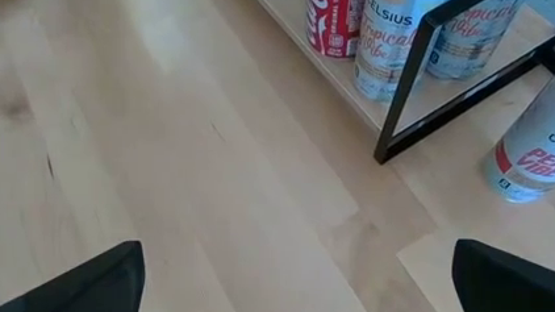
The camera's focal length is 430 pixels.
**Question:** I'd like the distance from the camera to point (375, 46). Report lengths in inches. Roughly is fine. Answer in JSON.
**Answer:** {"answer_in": 13}

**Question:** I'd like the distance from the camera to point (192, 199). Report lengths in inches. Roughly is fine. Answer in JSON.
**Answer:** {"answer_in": 16}

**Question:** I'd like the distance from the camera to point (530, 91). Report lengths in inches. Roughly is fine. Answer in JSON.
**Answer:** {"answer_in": 17}

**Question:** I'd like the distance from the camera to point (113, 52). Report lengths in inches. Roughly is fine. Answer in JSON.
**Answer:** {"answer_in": 19}

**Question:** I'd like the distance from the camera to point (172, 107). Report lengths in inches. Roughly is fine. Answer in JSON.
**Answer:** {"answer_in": 18}

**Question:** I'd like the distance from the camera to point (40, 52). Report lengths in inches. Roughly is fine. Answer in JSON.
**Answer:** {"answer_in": 20}

